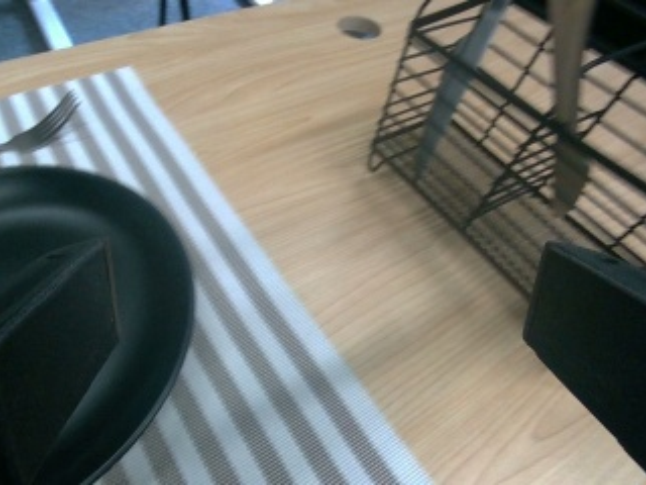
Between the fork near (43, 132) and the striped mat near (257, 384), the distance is 25 centimeters.
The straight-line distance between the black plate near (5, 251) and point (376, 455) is 25 centimeters.
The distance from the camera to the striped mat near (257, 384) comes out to 24 centimeters.
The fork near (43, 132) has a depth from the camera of 32 centimeters.
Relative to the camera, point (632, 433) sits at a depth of 7 centimeters.
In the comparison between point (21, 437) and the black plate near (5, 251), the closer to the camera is point (21, 437).
